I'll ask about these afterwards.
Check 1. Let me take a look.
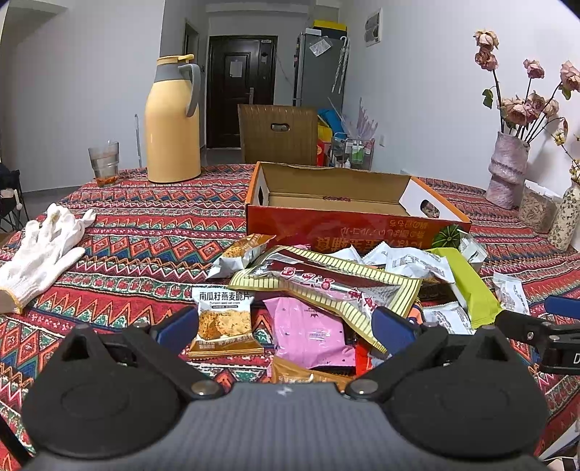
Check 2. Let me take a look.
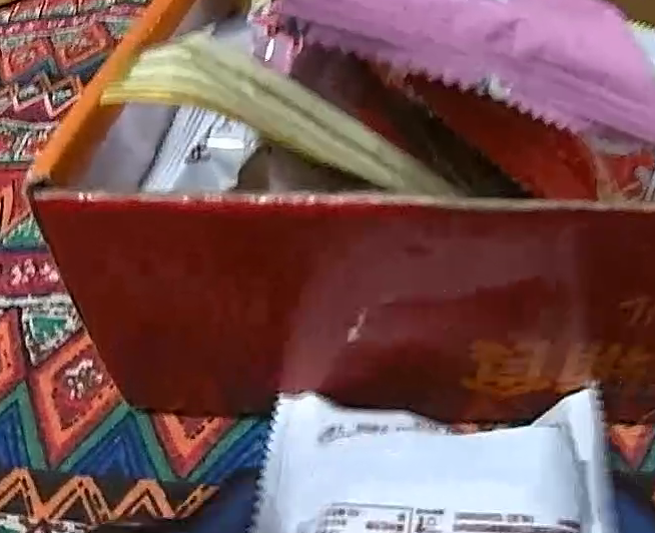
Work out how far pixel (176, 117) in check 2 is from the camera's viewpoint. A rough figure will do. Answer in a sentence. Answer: I'd estimate 20 centimeters.
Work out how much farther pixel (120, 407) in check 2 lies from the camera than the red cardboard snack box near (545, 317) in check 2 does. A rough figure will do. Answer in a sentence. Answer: It's 5 centimeters deeper.
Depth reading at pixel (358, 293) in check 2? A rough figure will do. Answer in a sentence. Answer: Its depth is about 14 centimeters.
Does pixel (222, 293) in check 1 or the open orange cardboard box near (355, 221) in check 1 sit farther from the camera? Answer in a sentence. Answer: That's the open orange cardboard box near (355, 221) in check 1.
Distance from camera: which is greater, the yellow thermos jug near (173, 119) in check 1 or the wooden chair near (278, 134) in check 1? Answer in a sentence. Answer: The wooden chair, it's more distant.
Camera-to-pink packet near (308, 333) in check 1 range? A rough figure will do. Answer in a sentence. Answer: Its depth is about 22 centimeters.
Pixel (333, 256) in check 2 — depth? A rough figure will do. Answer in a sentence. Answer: It's about 14 centimeters away.
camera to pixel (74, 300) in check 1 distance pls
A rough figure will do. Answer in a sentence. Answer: The camera is 23 centimeters from pixel (74, 300) in check 1.
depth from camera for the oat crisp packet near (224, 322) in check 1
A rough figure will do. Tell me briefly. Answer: Around 23 centimeters.
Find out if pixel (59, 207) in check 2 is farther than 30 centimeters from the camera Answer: nope
